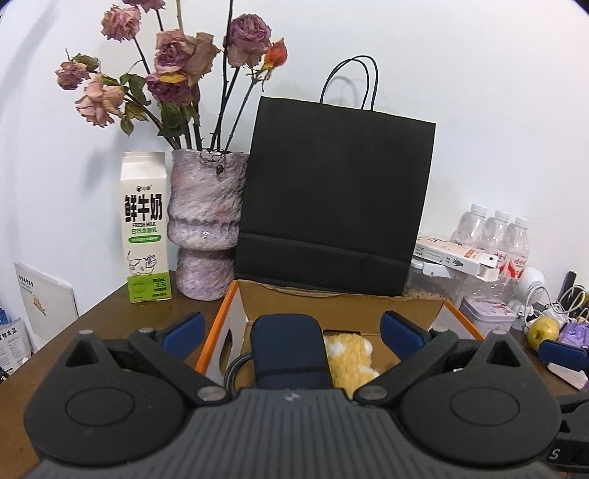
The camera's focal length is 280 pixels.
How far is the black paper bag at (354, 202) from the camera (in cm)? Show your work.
Actual size: about 25.2 cm
Opposite edges: (244, 186), (421, 212)
Apparent size = sqrt((421 - 244)^2 + (212 - 186)^2) = 179 px
Distance = focal length * actual size / apparent size = 280 * 25.2 / 179 = 39.4 cm
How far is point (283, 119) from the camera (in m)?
0.354
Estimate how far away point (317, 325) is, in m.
0.277
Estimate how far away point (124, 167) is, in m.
0.336
